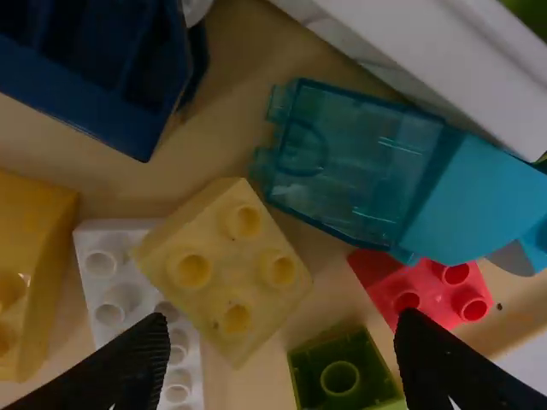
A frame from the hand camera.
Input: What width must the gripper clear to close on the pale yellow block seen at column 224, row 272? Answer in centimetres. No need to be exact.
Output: 4 centimetres or so.
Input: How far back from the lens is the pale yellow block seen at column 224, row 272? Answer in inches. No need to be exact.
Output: About 3 inches from the camera.
